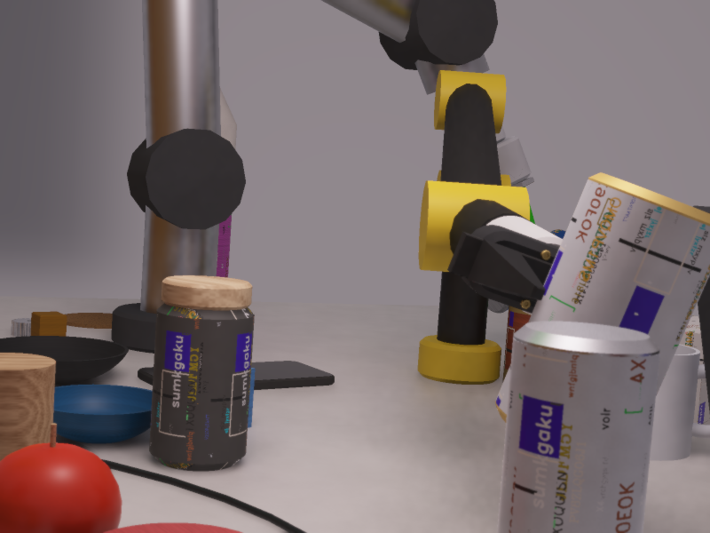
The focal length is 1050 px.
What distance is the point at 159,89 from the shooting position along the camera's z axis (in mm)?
1023

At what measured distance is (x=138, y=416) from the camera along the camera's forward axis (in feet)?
2.203

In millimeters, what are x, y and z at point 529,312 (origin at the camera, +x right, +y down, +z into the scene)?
(90, 24, 542)

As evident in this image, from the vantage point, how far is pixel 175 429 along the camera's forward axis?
0.632 m

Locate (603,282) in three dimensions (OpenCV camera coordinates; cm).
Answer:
(10.8, 0.7, 45.5)

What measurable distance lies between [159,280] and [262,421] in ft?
1.011

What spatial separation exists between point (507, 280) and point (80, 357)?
0.532m

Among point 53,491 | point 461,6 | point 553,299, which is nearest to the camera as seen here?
point 53,491

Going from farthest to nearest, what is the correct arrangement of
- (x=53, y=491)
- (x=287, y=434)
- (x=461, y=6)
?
(x=461, y=6), (x=287, y=434), (x=53, y=491)

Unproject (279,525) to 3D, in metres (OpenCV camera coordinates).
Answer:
(-0.039, 0.134, 0.547)

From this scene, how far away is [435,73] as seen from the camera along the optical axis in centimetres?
116.2

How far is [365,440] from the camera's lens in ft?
2.437

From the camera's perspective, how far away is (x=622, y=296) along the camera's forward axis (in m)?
0.453

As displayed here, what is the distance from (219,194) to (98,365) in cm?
24.8

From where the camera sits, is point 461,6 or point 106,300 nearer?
point 461,6

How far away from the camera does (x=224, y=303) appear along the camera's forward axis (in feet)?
2.067

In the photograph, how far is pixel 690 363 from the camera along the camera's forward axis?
0.744 meters

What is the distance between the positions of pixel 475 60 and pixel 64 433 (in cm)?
67.0

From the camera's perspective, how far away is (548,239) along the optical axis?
1.836ft

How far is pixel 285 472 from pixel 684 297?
291 mm

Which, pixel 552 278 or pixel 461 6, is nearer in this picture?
pixel 552 278

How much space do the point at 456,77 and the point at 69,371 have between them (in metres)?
0.473
